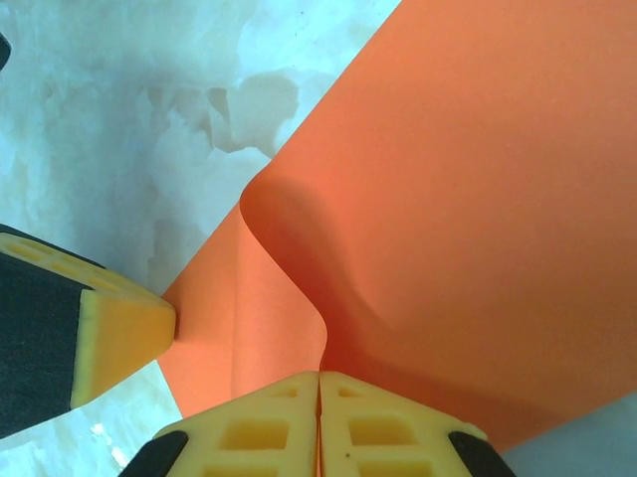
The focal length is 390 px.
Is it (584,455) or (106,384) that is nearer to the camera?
(584,455)

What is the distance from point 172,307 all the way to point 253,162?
6.1 cm

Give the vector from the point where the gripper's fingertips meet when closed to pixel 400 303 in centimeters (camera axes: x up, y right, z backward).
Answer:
(2.0, 1.9, -0.2)

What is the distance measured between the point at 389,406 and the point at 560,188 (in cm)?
5.5

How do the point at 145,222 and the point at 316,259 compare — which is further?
the point at 145,222

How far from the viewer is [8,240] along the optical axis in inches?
4.62

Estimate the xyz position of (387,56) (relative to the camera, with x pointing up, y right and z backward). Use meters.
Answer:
(0.047, 0.017, -0.099)

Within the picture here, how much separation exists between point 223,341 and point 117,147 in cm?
9.7

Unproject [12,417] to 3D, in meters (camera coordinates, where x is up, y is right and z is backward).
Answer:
(-0.045, -0.079, -0.100)

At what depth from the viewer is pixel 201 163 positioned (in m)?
0.137

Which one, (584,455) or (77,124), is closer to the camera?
(584,455)

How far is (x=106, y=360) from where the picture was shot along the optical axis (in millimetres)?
110

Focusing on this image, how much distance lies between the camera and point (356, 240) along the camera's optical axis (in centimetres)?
10.2

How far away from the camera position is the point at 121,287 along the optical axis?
12.9 cm

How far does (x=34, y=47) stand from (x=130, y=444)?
209 mm

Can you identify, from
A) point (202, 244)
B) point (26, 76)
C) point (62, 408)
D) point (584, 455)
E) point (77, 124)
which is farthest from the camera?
point (26, 76)

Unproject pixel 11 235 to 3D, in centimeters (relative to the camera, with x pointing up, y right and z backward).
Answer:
(0.3, -10.0, -12.6)

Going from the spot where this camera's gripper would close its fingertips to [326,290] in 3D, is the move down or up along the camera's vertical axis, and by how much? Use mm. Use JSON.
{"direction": "up", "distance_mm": 22}

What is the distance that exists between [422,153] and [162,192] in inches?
3.96

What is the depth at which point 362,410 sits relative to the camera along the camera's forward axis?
7.0cm

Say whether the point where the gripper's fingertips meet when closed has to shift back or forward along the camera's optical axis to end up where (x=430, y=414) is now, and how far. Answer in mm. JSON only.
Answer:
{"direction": "back", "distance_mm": 25}

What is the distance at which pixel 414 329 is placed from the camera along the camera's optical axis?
9.4cm

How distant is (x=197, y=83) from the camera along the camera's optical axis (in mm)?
138

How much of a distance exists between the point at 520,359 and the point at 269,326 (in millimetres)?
60

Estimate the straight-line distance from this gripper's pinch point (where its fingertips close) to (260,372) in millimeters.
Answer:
20

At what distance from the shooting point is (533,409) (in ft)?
0.265

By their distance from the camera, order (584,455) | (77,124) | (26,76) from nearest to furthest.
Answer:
(584,455) < (77,124) < (26,76)
